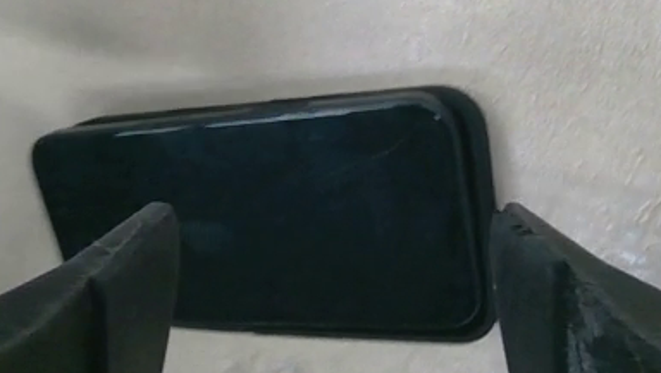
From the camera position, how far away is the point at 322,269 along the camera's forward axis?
0.763ft

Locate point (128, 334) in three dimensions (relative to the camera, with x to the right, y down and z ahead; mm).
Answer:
(-30, 22, 114)

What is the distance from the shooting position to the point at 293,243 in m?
0.23

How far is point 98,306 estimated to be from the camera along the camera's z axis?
10.0 cm

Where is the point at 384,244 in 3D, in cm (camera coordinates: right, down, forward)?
(1.6, 1.7, 22.1)

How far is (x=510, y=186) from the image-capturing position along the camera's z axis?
0.691ft

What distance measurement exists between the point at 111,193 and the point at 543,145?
0.14 meters

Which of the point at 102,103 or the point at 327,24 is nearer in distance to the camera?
the point at 327,24

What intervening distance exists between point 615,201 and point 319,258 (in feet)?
0.29

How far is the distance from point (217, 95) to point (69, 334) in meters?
0.16

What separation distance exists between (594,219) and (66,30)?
0.19 metres

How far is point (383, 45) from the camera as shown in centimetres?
21.6

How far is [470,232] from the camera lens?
0.21m

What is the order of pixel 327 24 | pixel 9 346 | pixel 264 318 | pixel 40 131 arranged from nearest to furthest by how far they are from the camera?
pixel 9 346, pixel 327 24, pixel 264 318, pixel 40 131

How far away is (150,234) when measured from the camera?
12.7cm

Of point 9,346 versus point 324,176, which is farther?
point 324,176

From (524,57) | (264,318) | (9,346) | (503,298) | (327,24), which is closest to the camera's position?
(9,346)

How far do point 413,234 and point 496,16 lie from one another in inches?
2.58

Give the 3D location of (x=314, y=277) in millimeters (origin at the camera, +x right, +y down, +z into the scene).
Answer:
(-5, 28, 235)

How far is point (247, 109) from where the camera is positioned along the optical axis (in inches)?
8.87

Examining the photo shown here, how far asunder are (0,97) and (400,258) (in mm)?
170

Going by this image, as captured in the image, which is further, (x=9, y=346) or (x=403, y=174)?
(x=403, y=174)

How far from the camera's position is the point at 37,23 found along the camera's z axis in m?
0.27
